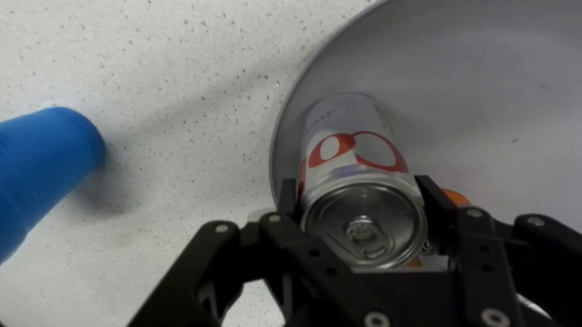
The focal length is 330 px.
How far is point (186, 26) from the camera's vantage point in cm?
21.7

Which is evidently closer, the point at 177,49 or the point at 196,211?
the point at 177,49

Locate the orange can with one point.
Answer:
(457, 197)

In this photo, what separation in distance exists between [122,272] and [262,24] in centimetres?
30.1

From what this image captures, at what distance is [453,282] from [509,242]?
0.038m

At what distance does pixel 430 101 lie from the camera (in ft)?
0.705

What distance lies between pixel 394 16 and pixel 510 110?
0.097 meters

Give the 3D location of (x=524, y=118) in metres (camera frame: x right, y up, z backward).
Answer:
(0.146, 0.026, -0.211)

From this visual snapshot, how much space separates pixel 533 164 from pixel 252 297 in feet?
0.906

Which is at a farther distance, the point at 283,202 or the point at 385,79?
the point at 385,79

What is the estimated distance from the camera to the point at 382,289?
0.286 feet

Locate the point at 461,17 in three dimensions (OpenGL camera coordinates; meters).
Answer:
(0.094, 0.081, -0.187)

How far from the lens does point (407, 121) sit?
0.733ft

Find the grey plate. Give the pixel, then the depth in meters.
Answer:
(482, 81), 0.204 meters

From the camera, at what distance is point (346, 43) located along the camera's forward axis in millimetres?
198

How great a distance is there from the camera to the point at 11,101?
0.268 metres

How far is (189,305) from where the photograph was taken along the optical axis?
8.1 centimetres

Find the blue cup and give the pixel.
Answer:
(45, 167)

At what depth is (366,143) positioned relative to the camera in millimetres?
161

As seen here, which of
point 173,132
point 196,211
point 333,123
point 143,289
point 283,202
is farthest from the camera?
point 143,289
